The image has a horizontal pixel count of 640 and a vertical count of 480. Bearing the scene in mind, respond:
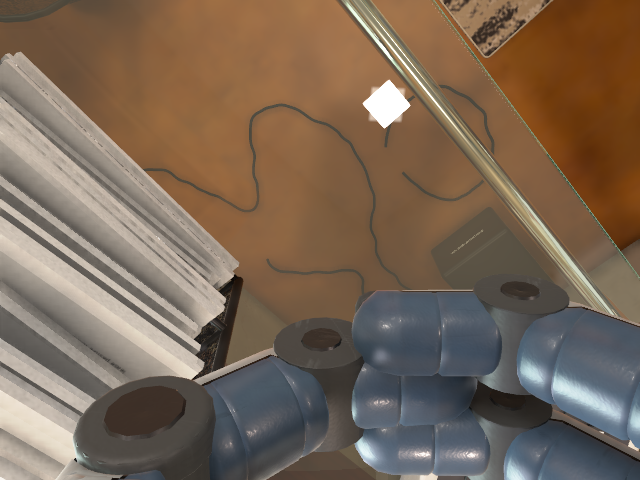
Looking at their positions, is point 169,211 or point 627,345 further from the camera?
point 169,211

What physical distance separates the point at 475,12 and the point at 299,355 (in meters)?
1.10

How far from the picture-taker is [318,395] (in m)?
0.09

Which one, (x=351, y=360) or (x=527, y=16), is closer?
(x=351, y=360)

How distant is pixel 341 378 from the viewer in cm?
9.1

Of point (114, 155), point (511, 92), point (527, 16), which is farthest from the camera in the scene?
point (511, 92)

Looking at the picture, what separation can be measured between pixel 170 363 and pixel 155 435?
0.669 feet

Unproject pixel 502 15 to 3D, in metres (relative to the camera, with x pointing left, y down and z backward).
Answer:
(-0.364, -0.448, -1.034)

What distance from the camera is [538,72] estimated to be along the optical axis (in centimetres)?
108.9

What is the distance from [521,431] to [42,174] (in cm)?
28.5

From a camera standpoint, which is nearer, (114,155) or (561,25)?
(114,155)

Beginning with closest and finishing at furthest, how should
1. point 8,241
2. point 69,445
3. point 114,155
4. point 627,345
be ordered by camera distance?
point 627,345, point 69,445, point 8,241, point 114,155

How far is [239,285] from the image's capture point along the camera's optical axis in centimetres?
41.9

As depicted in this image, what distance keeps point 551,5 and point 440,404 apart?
3.773 ft

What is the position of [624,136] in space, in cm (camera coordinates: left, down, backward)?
(-67.8, -23.0, -115.4)

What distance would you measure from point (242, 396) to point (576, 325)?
54mm

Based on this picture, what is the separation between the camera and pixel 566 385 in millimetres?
79

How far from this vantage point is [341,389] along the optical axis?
92 mm

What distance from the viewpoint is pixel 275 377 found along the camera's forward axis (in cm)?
8.7

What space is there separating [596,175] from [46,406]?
1.26 meters

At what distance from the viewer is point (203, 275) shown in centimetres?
38.4

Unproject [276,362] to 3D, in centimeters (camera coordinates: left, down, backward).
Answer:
(0.8, 2.1, -9.1)

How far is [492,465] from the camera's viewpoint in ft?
0.32
